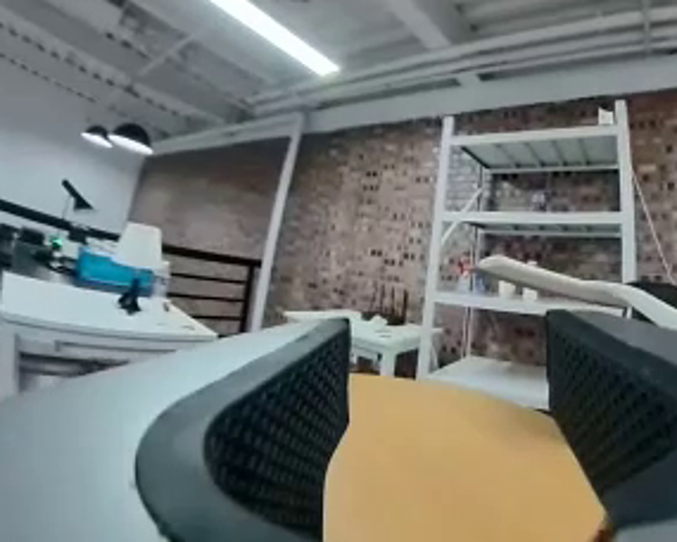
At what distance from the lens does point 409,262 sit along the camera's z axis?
284.9 cm

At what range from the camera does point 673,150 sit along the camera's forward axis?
4.820 ft

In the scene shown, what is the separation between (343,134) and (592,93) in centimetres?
243.2

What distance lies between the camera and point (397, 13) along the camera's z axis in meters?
1.837

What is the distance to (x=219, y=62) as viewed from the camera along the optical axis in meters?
3.706

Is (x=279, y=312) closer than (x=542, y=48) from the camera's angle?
No

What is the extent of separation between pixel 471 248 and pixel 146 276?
1.967 metres

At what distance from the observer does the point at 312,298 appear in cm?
360.3

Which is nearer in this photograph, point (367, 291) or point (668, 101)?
point (668, 101)

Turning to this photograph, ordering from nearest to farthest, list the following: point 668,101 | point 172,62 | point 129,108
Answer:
point 668,101 < point 172,62 < point 129,108

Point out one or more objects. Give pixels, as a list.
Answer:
- tabletop (450, 502)

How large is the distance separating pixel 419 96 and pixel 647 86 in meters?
1.948

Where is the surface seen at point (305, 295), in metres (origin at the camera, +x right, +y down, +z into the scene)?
(-0.316, 0.239, 3.686)

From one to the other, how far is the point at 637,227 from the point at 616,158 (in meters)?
0.454

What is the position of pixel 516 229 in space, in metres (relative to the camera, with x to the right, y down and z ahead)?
(1.135, -0.220, 2.151)

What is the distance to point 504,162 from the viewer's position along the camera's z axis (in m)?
2.132

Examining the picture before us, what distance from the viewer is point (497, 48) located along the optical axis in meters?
1.962

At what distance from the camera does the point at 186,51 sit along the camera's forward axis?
342.2 centimetres
